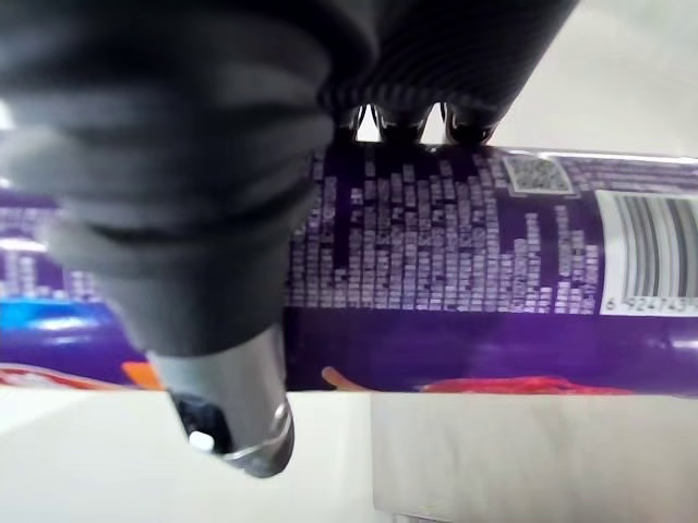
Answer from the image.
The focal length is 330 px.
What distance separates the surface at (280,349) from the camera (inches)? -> The depth is 3 in.
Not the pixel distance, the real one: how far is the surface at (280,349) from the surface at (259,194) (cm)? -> 4 cm
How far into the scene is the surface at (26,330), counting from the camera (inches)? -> I'd say 3 in.
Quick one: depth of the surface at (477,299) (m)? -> Somewhere near 0.08 m.
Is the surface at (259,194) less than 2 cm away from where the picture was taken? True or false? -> false
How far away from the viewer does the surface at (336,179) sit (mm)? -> Roughly 83 mm.
